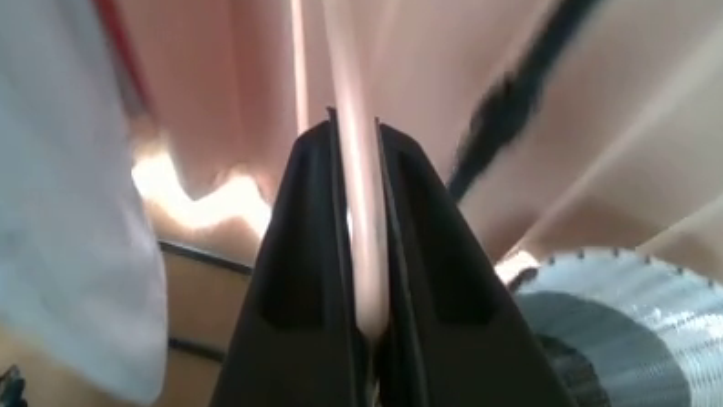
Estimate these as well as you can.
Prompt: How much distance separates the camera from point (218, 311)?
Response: Roughly 1037 mm.

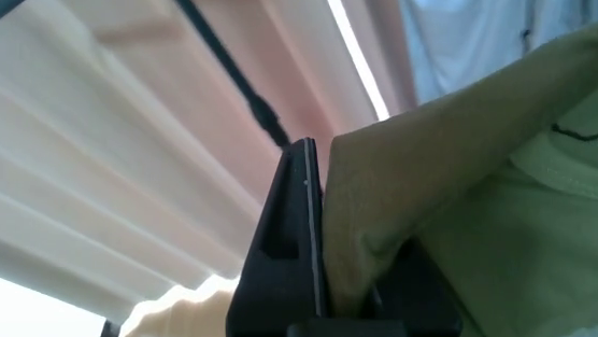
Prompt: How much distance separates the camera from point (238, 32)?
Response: Roughly 576 mm.

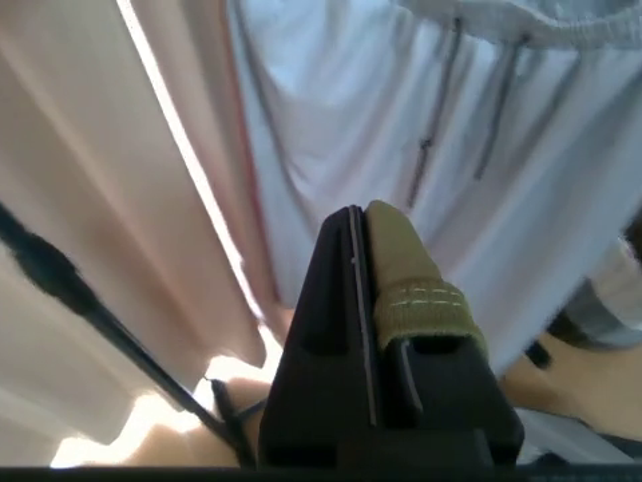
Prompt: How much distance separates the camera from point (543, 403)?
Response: Roughly 1015 mm.

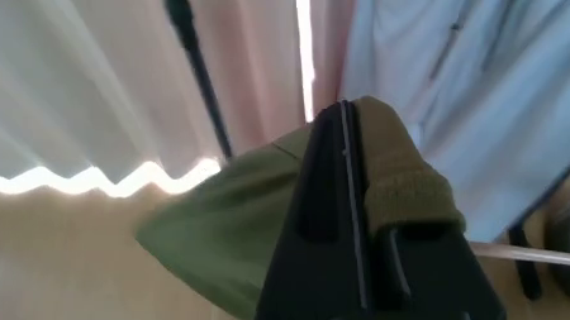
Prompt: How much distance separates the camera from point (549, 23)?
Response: Roughly 297 mm.

